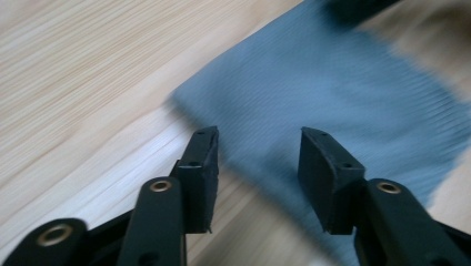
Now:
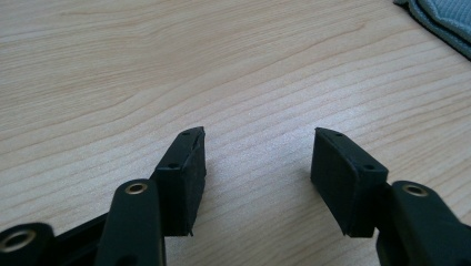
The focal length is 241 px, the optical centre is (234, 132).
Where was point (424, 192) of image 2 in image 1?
on the gripper
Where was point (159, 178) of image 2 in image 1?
on the gripper
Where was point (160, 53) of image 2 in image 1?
out of view
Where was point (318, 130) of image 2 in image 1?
on the gripper
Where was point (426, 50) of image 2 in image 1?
[153, 154]
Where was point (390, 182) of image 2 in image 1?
on the gripper
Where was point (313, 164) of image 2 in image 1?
on the gripper
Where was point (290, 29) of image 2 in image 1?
out of view
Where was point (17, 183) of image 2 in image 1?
out of view
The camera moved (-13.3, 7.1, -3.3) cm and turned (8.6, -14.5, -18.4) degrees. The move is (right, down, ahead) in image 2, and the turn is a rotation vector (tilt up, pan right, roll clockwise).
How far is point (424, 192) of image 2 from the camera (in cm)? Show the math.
Same point in image 1: it moves with the camera, so can't triangulate
Depth ~ 5.8 cm
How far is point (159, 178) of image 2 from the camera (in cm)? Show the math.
Same point in image 1: it moves with the camera, so can't triangulate
Depth ~ 6.5 cm
